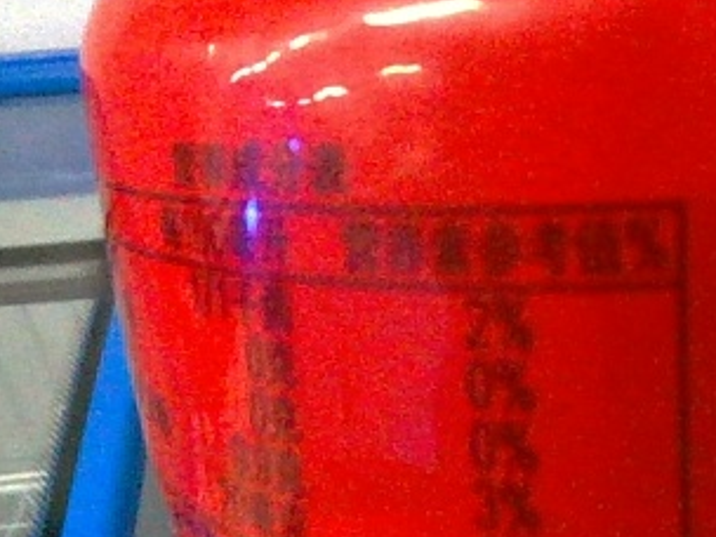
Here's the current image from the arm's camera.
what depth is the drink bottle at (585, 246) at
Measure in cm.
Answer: Approximately 5.7 centimetres.
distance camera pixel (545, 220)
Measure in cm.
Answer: Approximately 5.7 centimetres.
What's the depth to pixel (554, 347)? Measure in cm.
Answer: Approximately 5.8 centimetres.
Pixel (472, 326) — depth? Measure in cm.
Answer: Approximately 5.9 centimetres.
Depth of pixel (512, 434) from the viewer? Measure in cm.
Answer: Approximately 6.0 centimetres.
